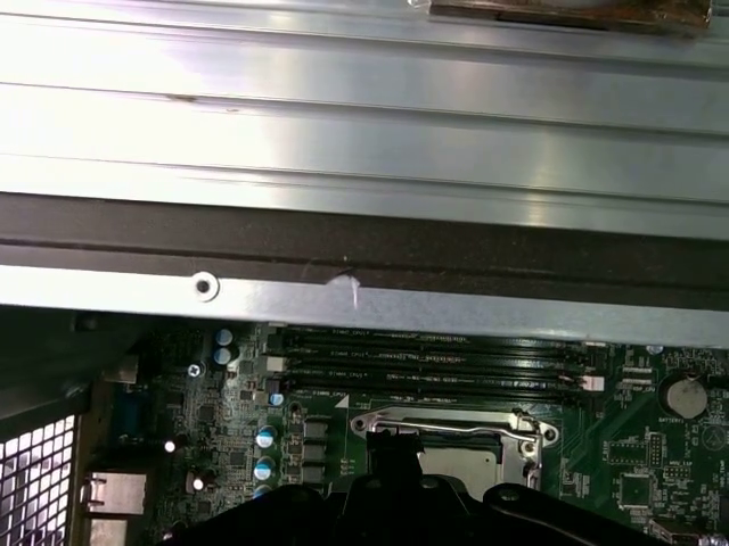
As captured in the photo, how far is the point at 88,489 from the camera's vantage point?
186mm

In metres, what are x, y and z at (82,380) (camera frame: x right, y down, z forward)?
(-0.105, 0.038, 0.166)

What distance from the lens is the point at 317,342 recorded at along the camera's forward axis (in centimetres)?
21.8

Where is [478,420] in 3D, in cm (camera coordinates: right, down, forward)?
(5.6, 6.9, 21.9)

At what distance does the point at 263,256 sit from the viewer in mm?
74

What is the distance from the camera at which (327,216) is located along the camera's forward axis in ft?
0.243

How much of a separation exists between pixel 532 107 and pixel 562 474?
0.196m

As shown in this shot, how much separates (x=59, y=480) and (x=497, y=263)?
0.189m

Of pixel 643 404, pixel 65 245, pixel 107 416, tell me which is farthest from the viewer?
pixel 643 404

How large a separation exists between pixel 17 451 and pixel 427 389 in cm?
16.3

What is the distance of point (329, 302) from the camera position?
0.075 meters

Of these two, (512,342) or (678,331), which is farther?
(512,342)

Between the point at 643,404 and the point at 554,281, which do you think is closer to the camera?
the point at 554,281

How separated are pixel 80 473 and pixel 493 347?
191 millimetres

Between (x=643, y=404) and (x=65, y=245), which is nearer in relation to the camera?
(x=65, y=245)

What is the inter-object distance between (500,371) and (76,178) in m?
0.245

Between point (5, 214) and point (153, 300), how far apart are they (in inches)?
1.09

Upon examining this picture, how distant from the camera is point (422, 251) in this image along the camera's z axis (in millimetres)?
74

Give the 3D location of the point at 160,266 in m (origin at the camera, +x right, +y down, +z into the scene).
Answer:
(-0.034, -0.002, 0.074)

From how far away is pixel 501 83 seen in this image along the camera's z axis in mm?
252

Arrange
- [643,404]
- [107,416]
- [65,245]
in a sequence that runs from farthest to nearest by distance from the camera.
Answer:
[643,404]
[107,416]
[65,245]

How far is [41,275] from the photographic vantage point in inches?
2.89

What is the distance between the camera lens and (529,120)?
251 mm
